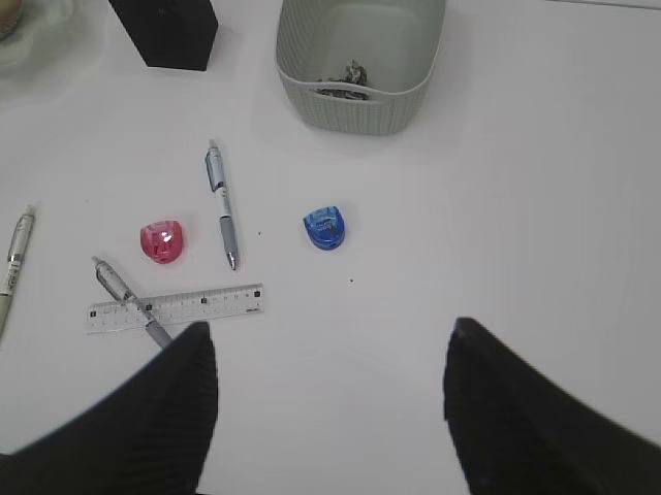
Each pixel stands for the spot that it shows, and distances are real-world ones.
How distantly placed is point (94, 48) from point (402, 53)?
1.196 feet

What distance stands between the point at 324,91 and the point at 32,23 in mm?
403

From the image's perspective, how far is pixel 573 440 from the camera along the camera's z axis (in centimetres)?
7.1

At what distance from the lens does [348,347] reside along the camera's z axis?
462 mm

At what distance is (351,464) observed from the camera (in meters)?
0.426

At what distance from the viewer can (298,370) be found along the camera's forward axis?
0.456 metres

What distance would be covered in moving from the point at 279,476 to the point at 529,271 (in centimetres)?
28.8

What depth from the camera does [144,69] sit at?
23.37 inches

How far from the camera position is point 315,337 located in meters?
0.467

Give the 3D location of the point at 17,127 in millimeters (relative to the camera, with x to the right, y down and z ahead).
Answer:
(-354, -113, 573)

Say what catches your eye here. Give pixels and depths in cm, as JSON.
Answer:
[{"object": "blue sharpener", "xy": [322, 227], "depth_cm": 48.5}]

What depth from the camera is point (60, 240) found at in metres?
0.517

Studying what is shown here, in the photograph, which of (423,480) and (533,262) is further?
(533,262)

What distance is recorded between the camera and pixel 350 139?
0.543 metres

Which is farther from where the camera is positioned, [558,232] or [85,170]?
[85,170]

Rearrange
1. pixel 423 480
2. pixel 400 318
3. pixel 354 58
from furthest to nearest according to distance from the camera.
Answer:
pixel 354 58, pixel 400 318, pixel 423 480

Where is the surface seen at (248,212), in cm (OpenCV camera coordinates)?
(-8.6, -1.5, 51.7)

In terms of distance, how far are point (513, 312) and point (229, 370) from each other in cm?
26.3
